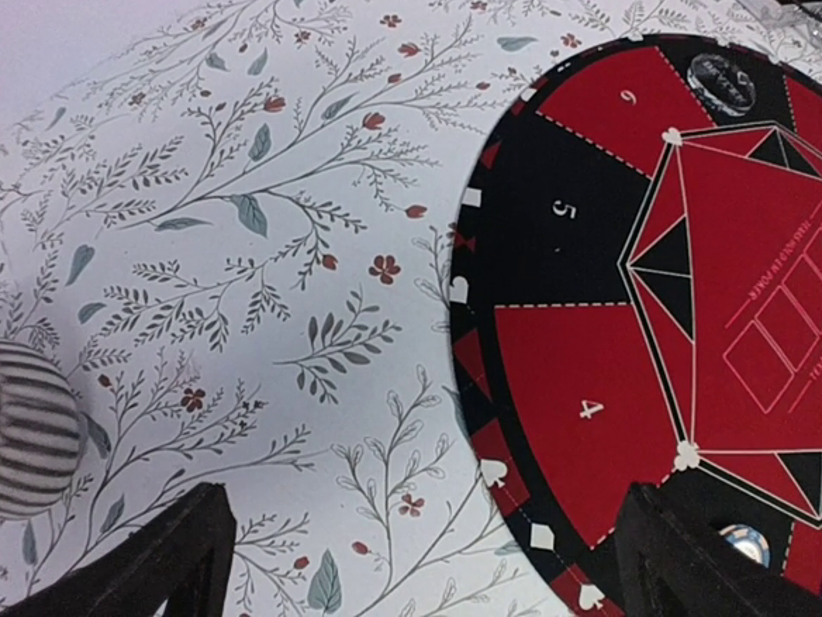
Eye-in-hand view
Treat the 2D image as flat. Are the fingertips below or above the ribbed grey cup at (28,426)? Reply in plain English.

The fingertips appear below the ribbed grey cup at (28,426) in the 2D image.

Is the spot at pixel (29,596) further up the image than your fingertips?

No.

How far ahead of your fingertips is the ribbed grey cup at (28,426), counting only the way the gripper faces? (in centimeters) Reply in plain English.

Approximately 5.7 cm.

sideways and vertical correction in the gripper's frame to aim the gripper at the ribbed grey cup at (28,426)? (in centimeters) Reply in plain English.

Move 18.9 cm to the left and 5.2 cm down.

